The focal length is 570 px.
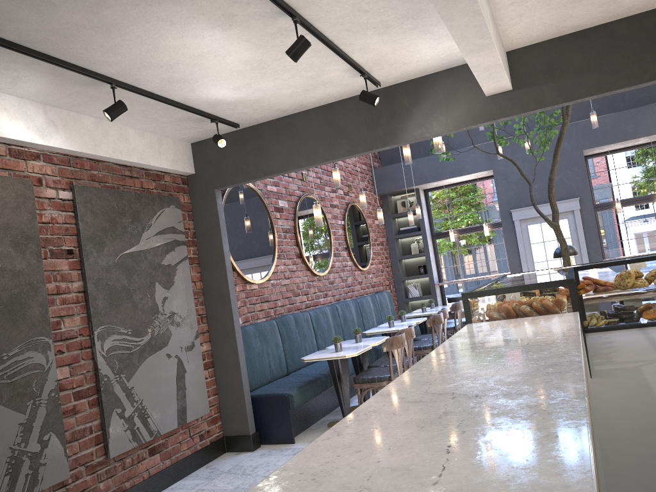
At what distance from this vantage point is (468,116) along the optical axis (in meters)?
4.50

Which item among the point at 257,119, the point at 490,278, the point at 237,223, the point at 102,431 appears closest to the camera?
the point at 102,431

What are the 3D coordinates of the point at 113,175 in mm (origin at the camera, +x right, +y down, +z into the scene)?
(-1768, -627, 4673)

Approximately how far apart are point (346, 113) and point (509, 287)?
2717 mm

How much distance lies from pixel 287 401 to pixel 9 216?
114 inches

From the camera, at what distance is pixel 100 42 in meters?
3.24

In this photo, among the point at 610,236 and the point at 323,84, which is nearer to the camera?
the point at 323,84

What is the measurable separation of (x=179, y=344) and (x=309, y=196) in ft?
12.0

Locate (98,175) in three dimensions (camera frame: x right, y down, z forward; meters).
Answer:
(-1.83, -0.60, 4.53)

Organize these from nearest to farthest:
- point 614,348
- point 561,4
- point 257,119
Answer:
1. point 614,348
2. point 561,4
3. point 257,119

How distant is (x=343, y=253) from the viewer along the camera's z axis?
907 cm

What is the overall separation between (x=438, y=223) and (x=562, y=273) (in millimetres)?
8168

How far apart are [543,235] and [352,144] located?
6.13m

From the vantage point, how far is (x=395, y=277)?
11.3 metres

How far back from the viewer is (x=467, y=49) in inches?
134

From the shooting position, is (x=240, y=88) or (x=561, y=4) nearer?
(x=561, y=4)

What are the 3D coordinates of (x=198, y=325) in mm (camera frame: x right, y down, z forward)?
(-1223, 705, 5384)

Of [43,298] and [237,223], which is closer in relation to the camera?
[43,298]

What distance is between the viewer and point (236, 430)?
5390 mm

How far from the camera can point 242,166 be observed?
5.33 meters

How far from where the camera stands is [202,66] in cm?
378

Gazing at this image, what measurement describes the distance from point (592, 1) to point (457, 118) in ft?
4.02

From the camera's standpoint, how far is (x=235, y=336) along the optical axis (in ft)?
17.7
